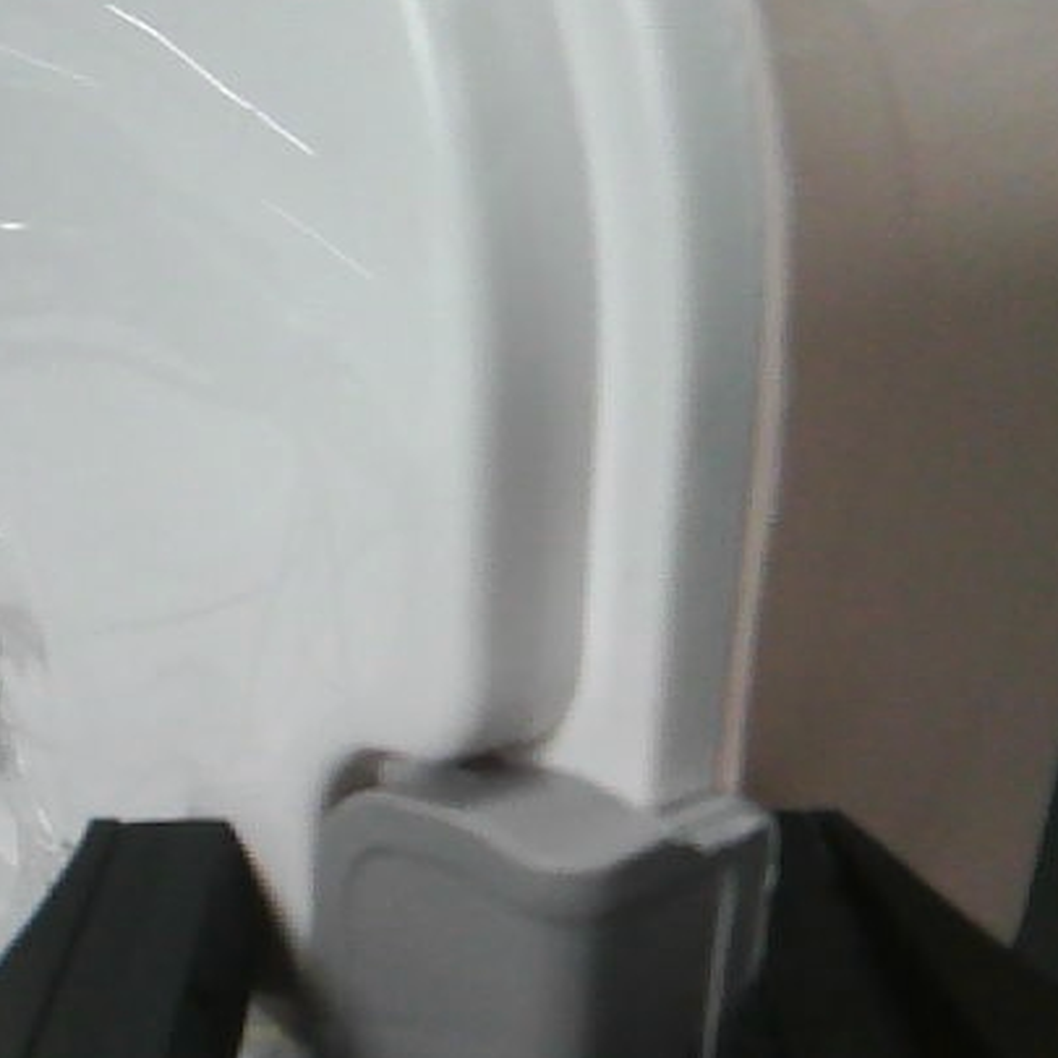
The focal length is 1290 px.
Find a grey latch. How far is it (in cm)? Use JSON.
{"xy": [534, 952], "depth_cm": 8.3}
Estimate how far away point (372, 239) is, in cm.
8.6
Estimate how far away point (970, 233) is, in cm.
9.0
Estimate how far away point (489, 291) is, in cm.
8.0
